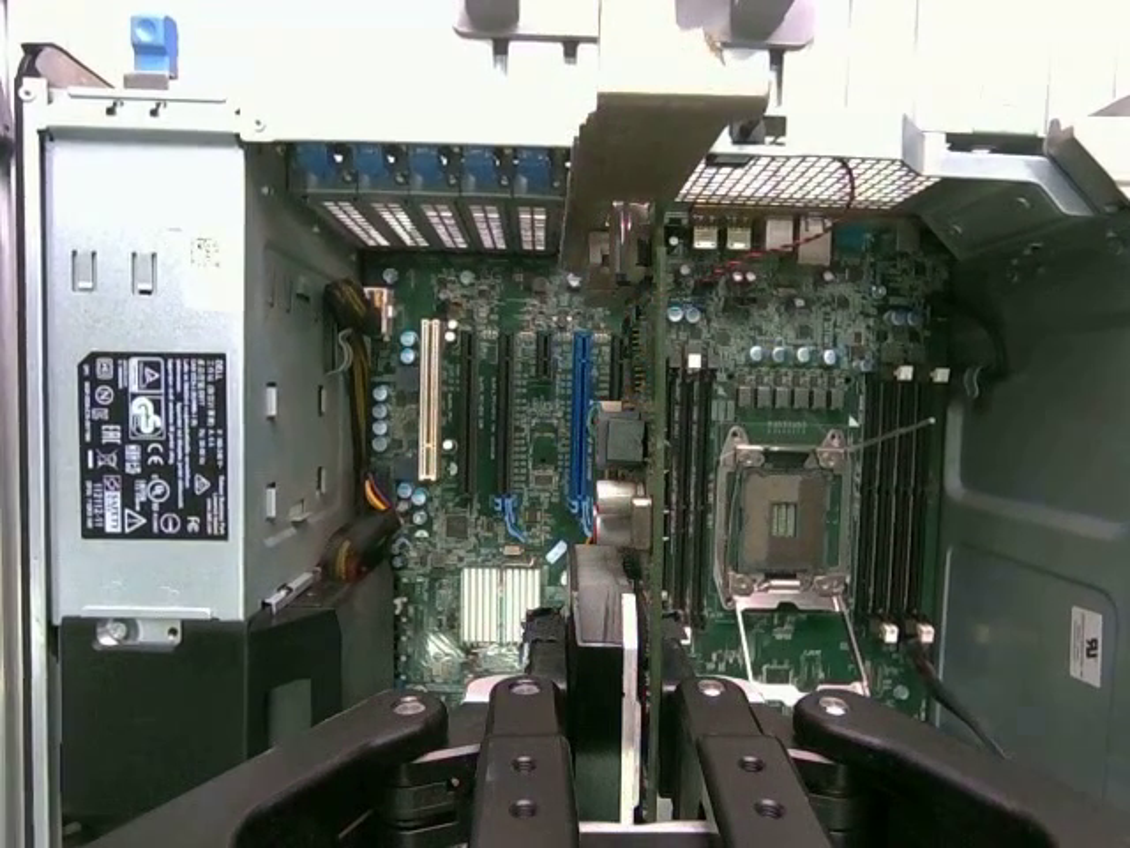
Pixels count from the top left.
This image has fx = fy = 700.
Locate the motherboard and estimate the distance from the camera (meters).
column 512, row 442, 0.384 meters
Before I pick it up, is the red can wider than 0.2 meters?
The camera can't see the red can from here.
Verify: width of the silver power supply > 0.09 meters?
Yep.
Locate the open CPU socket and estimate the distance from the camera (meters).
column 777, row 522, 0.389 meters
